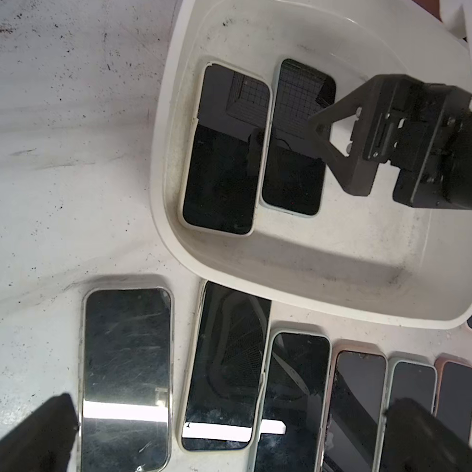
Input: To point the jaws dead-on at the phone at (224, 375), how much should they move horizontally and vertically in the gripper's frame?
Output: left: 0.010 m, down: 0.163 m
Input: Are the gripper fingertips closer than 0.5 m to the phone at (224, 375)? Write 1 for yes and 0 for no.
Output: 1
